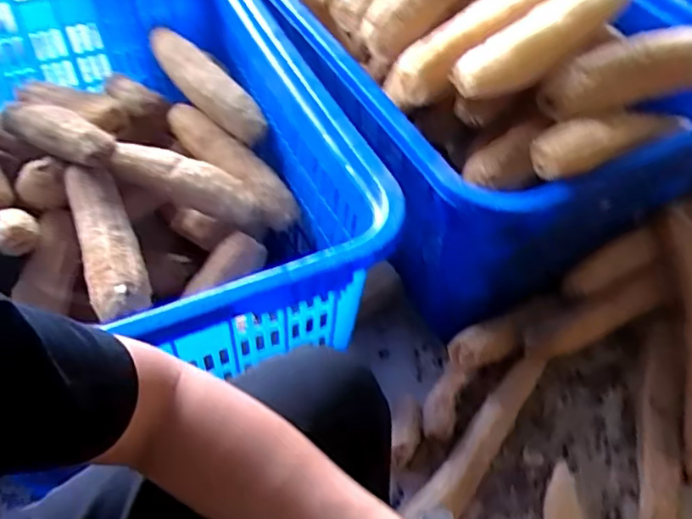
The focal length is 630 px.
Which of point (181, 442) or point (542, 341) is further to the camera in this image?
point (542, 341)

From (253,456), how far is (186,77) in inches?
30.15

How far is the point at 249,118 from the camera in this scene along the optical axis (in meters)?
0.978

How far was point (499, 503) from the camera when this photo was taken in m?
0.906

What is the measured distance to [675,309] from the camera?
1.031 m

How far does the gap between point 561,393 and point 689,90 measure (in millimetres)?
492

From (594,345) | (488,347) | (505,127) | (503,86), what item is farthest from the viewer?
(594,345)

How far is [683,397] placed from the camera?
3.069 ft

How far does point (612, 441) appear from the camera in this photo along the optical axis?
3.191 ft

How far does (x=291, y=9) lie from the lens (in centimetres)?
98.0

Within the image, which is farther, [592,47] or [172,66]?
[172,66]

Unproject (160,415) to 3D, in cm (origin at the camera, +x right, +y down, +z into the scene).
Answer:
(-11.9, 10.0, 40.6)

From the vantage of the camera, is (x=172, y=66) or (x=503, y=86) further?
(x=172, y=66)

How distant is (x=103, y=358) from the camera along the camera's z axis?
385 millimetres

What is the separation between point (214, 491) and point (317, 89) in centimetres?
61.6

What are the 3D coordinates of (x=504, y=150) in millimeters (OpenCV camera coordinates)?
(204, -141, 815)

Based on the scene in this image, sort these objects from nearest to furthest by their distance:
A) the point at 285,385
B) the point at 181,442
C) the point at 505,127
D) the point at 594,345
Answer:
the point at 181,442 → the point at 285,385 → the point at 505,127 → the point at 594,345

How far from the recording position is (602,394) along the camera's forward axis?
3.334 ft

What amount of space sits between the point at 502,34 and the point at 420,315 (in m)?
0.493

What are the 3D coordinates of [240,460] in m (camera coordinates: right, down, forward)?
(-0.069, 0.131, 0.411)

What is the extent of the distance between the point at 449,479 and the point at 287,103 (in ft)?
1.915

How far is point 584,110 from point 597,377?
458 millimetres

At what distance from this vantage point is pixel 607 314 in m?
0.995
